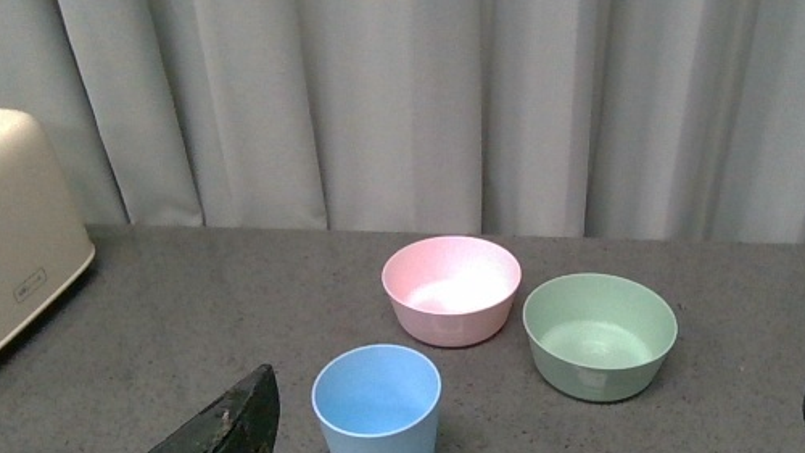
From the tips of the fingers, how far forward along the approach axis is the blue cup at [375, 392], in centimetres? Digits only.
24.1
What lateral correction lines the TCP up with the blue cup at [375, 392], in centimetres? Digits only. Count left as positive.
+7.5
